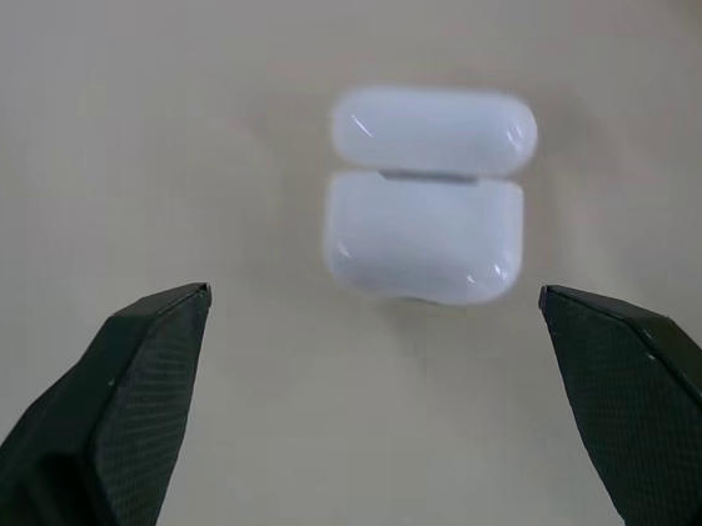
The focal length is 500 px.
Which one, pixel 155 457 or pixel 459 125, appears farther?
pixel 459 125

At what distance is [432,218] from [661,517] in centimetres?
6.4

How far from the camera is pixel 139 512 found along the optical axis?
0.07 meters

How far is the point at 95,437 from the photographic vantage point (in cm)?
5.7

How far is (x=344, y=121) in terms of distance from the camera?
113 millimetres

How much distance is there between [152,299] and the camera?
85 mm

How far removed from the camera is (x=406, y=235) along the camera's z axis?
10.6 cm

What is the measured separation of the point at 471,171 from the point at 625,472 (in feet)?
0.21

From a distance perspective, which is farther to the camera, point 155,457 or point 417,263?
point 417,263

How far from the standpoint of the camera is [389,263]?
0.348 ft

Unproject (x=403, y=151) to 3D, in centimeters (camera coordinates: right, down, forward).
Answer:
(1.2, -2.5, 11.0)

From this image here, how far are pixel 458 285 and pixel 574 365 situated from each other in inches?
1.06

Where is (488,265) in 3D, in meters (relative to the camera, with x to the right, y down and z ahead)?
(0.029, 0.000, 0.103)

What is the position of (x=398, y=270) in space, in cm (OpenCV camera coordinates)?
(1.0, 0.2, 10.6)

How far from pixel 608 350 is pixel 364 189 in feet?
0.19

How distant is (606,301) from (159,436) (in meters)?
0.07

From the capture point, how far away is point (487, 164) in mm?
108

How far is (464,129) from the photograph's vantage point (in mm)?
107

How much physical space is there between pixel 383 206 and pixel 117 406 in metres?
0.07

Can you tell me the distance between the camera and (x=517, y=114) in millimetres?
108
